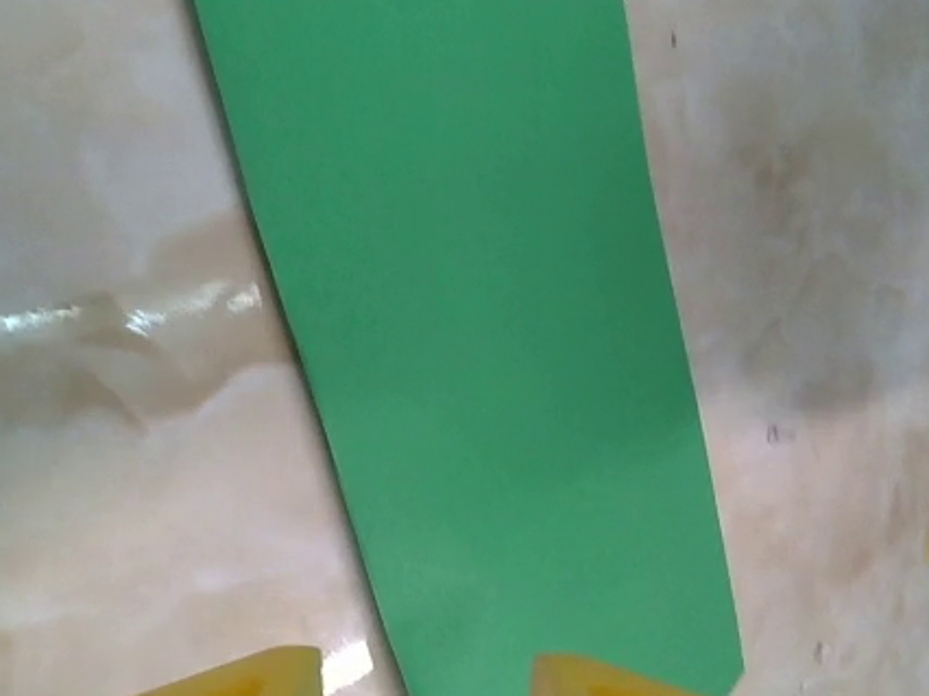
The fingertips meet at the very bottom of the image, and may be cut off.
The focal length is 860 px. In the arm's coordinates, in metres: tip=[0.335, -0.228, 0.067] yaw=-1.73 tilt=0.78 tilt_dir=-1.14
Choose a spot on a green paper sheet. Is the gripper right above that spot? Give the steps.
Green paper sheet: at (419, 44)
Where the gripper would land: (210, 580)
Error right in the image ≈ 0.039 m
Error up in the image ≈ 0.090 m
Image right, in the arm's axes = (cos(yaw), sin(yaw)) = (cos(-1.73), sin(-1.73)) = (-0.159, -0.987)
Image up, in the arm's axes = (-sin(yaw), cos(yaw)) = (0.987, -0.159)
Move = error right × image right + error up × image up = 0.039 × (-0.159, -0.987) + 0.090 × (0.987, -0.159) = (0.083, -0.053) m
Goal = tip + move = (0.335, -0.228) + (0.083, -0.053) = (0.418, -0.281) m
Distance to move = √(0.083² + (-0.053)²) = 0.098 m
Lined up (within 0.02 m)? 0.098 ≥ 0.02, so no
